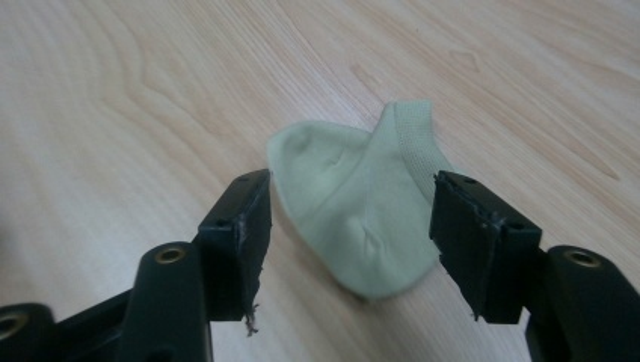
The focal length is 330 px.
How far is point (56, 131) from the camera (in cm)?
18.5
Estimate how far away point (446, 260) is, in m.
0.093
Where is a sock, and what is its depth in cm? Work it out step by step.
Position in the image: (353, 175)
Edge pixels: (348, 127), (397, 293)
Apparent span = √((397 - 348)² + (293 - 127)²) = 173 px
True span ≈ 8.1 cm
Depth = focal length × true span / apparent span = 330 × 8.1 / 173 = 15.5 cm
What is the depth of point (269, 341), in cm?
14.2
